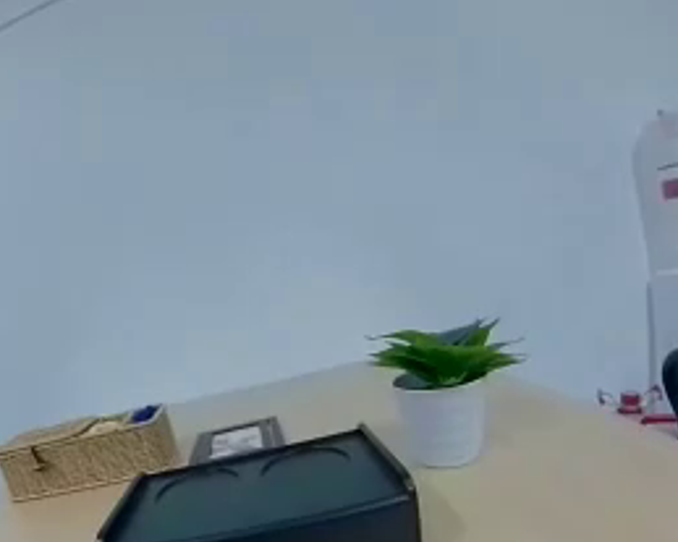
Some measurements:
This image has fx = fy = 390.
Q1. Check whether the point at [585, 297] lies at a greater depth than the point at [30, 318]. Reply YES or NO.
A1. YES

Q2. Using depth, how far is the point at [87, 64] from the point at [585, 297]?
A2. 167.7 cm

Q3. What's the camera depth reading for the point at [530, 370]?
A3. 121.8 cm

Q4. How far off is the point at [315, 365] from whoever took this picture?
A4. 109.5 cm

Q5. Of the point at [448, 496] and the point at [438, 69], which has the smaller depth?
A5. the point at [448, 496]

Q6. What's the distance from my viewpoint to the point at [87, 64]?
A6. 105.2 cm

